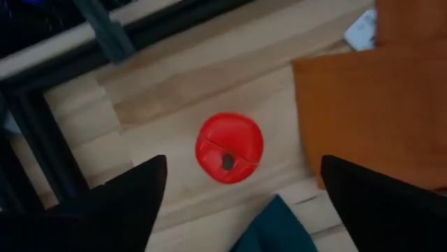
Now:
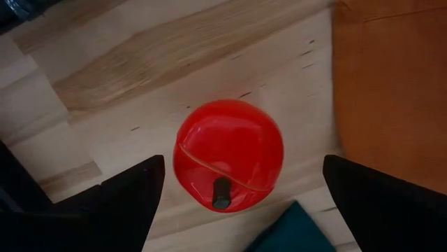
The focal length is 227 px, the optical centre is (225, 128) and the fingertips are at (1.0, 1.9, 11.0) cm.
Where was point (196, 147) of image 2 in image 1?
[213, 136]
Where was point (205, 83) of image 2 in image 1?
[215, 106]
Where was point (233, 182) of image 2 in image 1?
[234, 157]
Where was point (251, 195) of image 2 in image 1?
[246, 166]
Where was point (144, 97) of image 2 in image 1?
[174, 115]
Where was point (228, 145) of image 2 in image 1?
[232, 135]
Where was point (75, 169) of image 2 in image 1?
[115, 168]
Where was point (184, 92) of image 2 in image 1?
[200, 112]
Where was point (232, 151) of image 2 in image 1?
[234, 139]
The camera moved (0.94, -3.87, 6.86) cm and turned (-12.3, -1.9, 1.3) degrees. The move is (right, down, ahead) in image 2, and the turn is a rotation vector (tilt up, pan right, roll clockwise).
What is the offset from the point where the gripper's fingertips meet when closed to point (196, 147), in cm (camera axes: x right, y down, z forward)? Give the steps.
In image 1: (213, 136)
Lens distortion: small
Without the rotation = (213, 136) rotated by (12.3, 1.9, -1.3) degrees = (220, 87)
Disparity in y = 87 - 147 = -60 px
Pixels from centre = 87 - 128 = -41 px
Depth = (focal length * move down - pixels from centre * move ahead) / disparity = (227 * (-3.87) - (-41) * 6.86) / (-60) = (-878.49 - (-281.26)) / (-60) = -597.23 / (-60) = 10.0 cm
Right of the camera = (x - centre x) * depth / focal length = (196 - 225) * 10.0 / 227 = -1.3 cm
Down from the camera = (y - centre y) * depth / focal length = (147 - 128) * 10.0 / 227 = 0.8 cm
Offset = (right, down, depth) - fingertips = (-1.3, 0.8, 10.0) - (1.0, 1.9, 11.0) = (-2.3, -1.1, -1.0) cm
Would the fingertips close on that exact spot? maybe
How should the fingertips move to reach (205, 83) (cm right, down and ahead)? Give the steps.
In image 1: (215, 106)
Lens distortion: small
Without the rotation = (215, 106) rotated by (12.3, 1.9, -1.3) degrees = (221, 55)
Disparity in y = 55 - 83 = -28 px
Pixels from centre = 55 - 128 = -73 px
Depth = (focal length * move down - pixels from centre * move ahead) / disparity = (227 * (-3.87) - (-73) * 6.86) / (-28) = (-878.49 - (-500.78)) / (-28) = -377.71 / (-28) = 13.5 cm
Right of the camera = (x - centre x) * depth / focal length = (205 - 225) * 13.5 / 227 = -1.2 cm
Down from the camera = (y - centre y) * depth / focal length = (83 - 128) * 13.5 / 227 = -2.7 cm
Offset = (right, down, depth) - fingertips = (-1.2, -2.7, 13.5) - (1.0, 1.9, 11.0) = (-2.2, -4.6, 2.5) cm
Would the fingertips close on that exact spot? no
